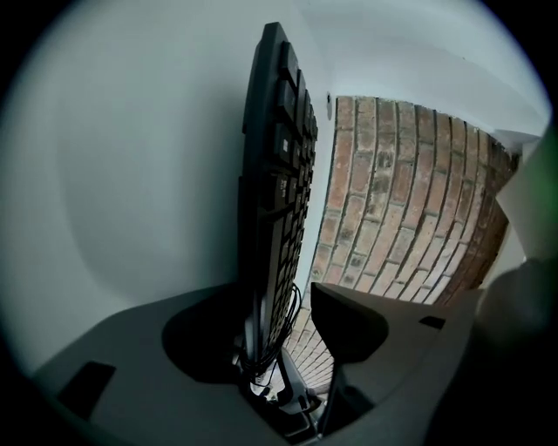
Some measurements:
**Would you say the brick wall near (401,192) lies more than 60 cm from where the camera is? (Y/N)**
N

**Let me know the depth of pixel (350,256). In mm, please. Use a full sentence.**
The estimated depth of pixel (350,256) from the camera is 495 mm.

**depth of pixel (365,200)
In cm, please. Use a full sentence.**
The distance between the lens and pixel (365,200) is 40.9 cm.

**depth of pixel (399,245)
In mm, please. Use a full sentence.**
Pixel (399,245) is at a depth of 394 mm.

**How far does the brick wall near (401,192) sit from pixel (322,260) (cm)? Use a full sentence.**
The distance of pixel (322,260) from the brick wall near (401,192) is about 40.0 cm.

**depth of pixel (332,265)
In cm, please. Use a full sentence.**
The camera sees pixel (332,265) at a depth of 54.0 cm.

